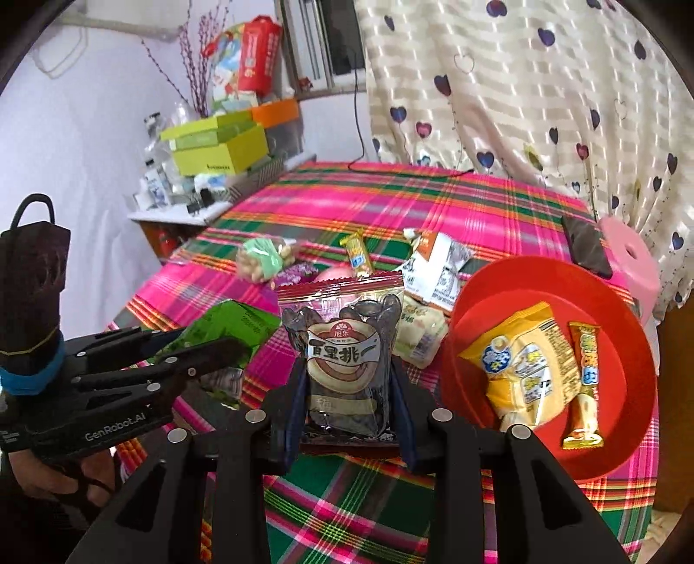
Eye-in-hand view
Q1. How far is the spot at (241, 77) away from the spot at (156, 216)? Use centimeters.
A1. 52.4 centimeters or so.

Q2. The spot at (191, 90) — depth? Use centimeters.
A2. It's about 69.2 centimeters away.

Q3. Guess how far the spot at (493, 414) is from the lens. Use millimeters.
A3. 166 millimeters.

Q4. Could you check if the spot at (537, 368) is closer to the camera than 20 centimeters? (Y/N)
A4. Y

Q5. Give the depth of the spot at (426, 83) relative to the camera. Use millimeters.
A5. The spot at (426, 83) sits about 515 millimeters away.

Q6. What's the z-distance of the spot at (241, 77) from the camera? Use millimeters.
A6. I'd estimate 558 millimeters.

